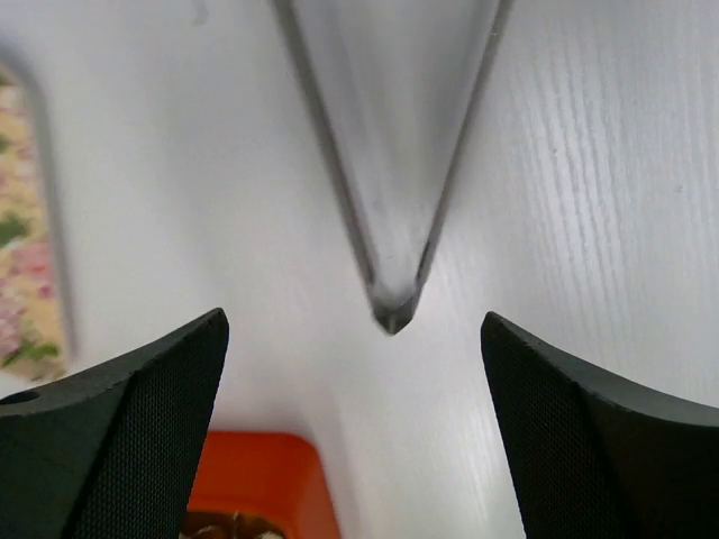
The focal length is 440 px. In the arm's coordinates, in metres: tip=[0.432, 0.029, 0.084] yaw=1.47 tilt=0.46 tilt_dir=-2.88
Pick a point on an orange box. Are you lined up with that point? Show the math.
Orange box: at (267, 476)
Where the gripper would land: (382, 239)
Gap right in the picture ≈ -0.063 m
Gap up in the picture ≈ -0.151 m
Picture right, in the arm's axes = (cos(yaw), sin(yaw)) = (cos(1.47), sin(1.47)) = (0.101, 0.995)
Picture up, in the arm's axes = (-sin(yaw), cos(yaw)) = (-0.995, 0.101)
Move = gap right × picture right + gap up × picture up = -0.063 × (0.101, 0.995) + (-0.151) × (-0.995, 0.101) = (0.144, -0.078) m
Goal = tip + move = (0.432, 0.029) + (0.144, -0.078) = (0.576, -0.049) m
Distance to move = √(0.144² + (-0.078)²) = 0.164 m
Lined up (within 0.02 m)? 0.164 ≥ 0.02, so no
